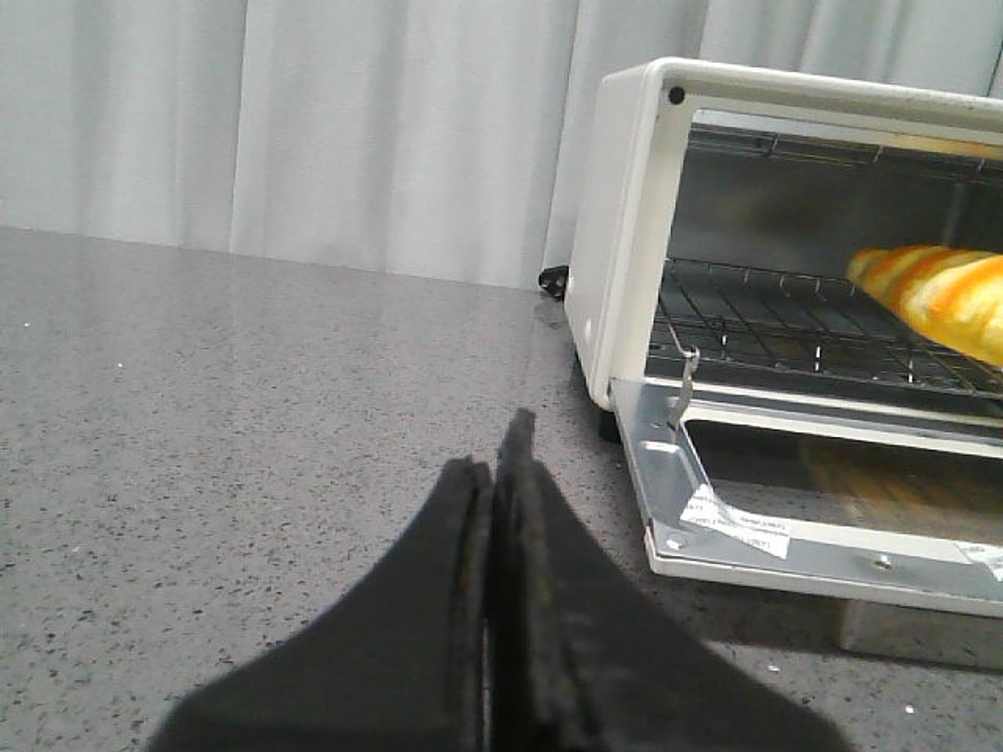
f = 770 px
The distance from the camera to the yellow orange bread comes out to 0.388 meters.
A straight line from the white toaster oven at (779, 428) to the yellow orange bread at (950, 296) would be 0.110 meters long.
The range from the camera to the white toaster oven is 0.379 meters.
